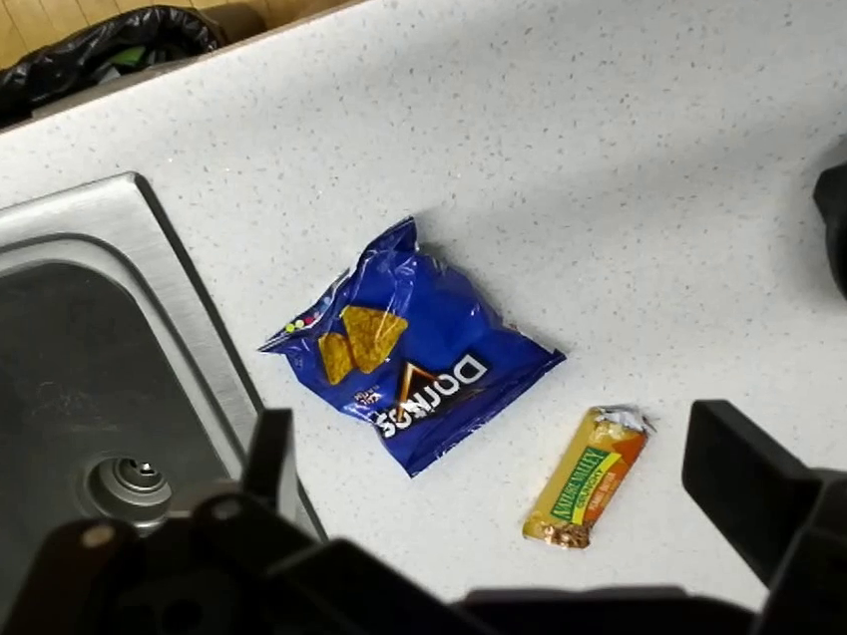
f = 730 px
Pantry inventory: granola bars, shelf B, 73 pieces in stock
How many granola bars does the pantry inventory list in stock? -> The inventory lists 73 pieces in stock.
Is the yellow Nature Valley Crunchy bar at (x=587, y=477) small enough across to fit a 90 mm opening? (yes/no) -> Yes
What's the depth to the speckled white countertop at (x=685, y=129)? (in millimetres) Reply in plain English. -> About 407 mm from the camera.
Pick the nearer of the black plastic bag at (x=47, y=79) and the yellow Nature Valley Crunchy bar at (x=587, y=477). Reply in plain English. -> The yellow Nature Valley Crunchy bar is closer.
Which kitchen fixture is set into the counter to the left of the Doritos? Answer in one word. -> Sink
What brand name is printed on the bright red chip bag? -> The chip bag is blue rather than red, and it says Doritos.
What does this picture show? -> A blue Doritos bag and a Nature Valley Crunchy bar lie on a speckled white counter beside a metal sink, with black gripper parts at the edges.
